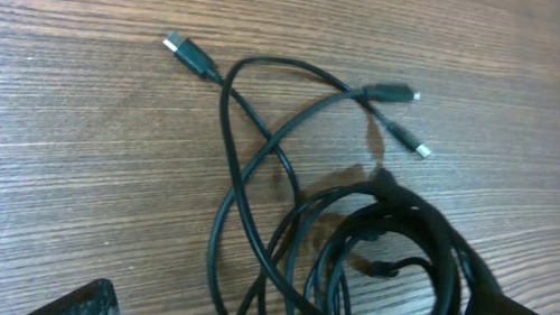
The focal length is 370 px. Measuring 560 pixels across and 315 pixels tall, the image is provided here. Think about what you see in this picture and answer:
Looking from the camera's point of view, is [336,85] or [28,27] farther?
[336,85]

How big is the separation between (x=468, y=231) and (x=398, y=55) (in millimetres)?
130

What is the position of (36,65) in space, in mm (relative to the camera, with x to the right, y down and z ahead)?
(-100, -38, 155)

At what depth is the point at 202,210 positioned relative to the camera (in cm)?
17.6

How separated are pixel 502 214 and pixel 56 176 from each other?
280 millimetres

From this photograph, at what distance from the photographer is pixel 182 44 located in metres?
0.177

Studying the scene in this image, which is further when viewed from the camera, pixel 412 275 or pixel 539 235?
pixel 539 235

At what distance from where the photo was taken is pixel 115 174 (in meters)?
0.163

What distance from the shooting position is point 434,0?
245 millimetres

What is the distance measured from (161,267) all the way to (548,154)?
30.2cm

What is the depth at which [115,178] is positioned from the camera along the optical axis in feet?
0.534

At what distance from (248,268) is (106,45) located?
0.402 feet

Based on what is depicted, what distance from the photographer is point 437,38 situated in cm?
24.4

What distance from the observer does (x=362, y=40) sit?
0.219m

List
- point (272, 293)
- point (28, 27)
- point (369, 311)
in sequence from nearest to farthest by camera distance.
1. point (28, 27)
2. point (272, 293)
3. point (369, 311)

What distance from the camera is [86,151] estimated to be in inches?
6.27

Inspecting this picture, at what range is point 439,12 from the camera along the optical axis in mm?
246

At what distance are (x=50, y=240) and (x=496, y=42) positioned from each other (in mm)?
307

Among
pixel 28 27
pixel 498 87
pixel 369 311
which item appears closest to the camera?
pixel 28 27

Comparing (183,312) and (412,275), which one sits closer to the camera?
(183,312)

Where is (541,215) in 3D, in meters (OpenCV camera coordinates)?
(0.209, 0.046, 0.276)

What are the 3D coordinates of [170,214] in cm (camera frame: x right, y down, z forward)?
(-5.1, 2.7, 17.0)

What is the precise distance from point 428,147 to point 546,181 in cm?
12.9
